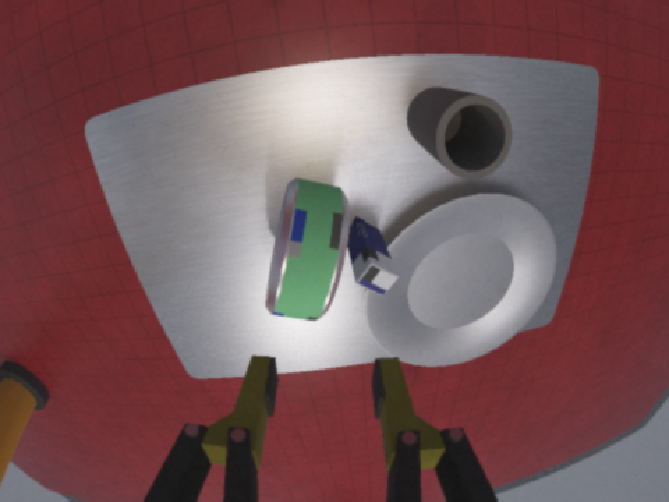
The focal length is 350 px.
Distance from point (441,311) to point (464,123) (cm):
16.7
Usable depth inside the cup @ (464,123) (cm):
5.7
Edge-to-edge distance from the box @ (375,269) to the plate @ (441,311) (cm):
0.7
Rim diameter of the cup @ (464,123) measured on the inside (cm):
3.7
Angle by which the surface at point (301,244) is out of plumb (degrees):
57
